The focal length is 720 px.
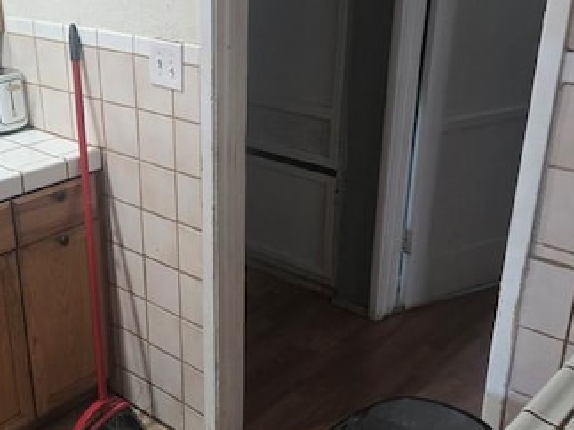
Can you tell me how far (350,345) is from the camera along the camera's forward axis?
2.63 m

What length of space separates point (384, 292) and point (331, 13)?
40.8 inches

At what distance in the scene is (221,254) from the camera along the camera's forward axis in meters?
1.83

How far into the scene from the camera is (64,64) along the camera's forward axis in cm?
194

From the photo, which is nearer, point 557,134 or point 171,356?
point 557,134

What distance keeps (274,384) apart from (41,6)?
1.40 metres

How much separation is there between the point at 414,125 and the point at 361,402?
0.93 m

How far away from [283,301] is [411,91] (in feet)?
3.17

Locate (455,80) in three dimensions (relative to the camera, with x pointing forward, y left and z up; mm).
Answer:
(2549, -566, 460)

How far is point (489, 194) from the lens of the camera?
2863mm

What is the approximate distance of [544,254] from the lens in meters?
1.27

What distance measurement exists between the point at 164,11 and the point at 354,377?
1.39 metres

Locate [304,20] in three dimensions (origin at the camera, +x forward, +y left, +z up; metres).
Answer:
(2.64, -0.06, 0.71)

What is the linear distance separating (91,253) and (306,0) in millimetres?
1256

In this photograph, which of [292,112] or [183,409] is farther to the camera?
[292,112]

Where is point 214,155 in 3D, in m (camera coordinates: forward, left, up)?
(1.72, 0.18, 0.14)

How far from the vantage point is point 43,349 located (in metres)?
1.97

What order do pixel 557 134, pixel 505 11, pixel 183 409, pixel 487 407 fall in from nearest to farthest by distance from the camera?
pixel 557 134 → pixel 487 407 → pixel 183 409 → pixel 505 11

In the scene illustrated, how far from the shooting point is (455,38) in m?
2.47

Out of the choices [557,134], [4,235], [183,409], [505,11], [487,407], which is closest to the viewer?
[557,134]

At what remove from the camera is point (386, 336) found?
270cm

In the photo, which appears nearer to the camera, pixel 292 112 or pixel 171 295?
pixel 171 295

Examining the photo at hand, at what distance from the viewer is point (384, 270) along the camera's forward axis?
2.71 metres
